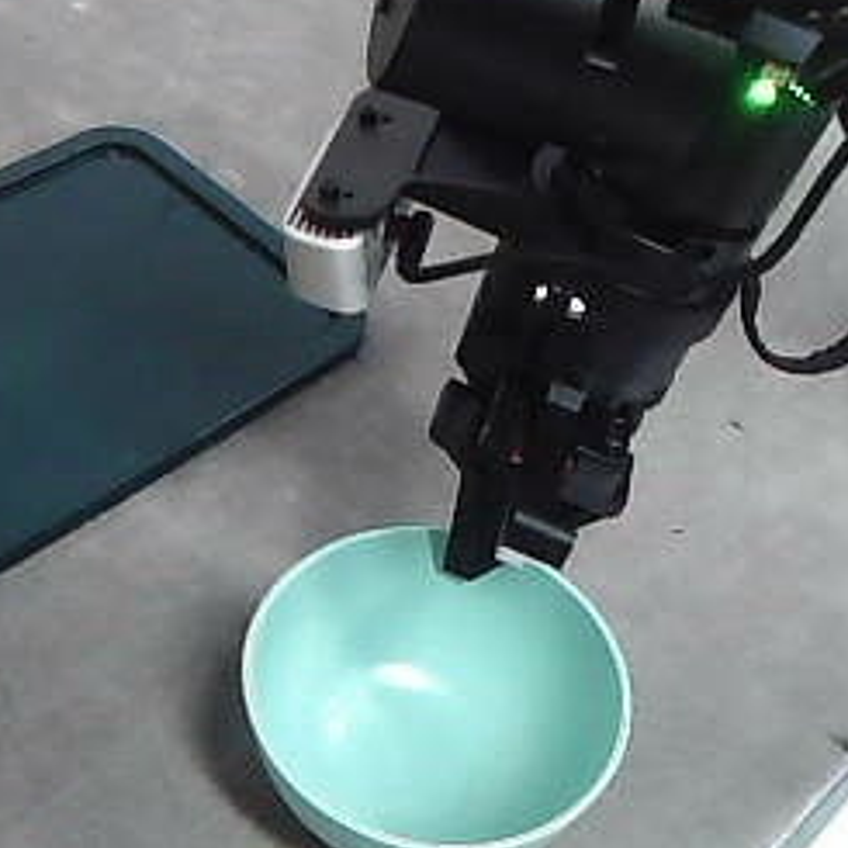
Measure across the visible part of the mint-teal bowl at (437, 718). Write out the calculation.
Physical size ≈ 12.3 cm
Edge pixels: (247, 702), (628, 702)
Apparent size = 628 − 247 = 381 px
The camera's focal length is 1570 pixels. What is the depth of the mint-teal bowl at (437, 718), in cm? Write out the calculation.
Distance = focal length × physical size / apparent size = 1570 × 12.3 / 381 = 50.7 cm
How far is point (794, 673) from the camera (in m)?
0.587
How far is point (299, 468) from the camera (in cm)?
60.1
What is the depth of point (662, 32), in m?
0.365
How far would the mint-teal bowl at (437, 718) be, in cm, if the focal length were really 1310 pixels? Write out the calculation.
Distance = focal length × physical size / apparent size = 1310 × 12.3 / 381 = 42.3 cm
